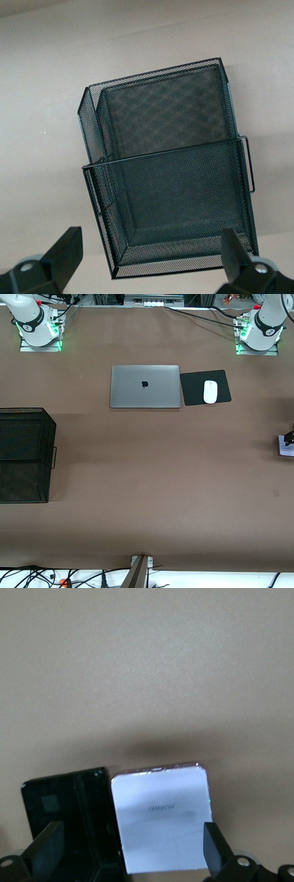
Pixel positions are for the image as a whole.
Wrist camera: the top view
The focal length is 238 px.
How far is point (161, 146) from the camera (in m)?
0.51
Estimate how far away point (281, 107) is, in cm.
46.9
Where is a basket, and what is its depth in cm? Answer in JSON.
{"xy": [149, 257], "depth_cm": 42.5}
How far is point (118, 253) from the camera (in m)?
0.43
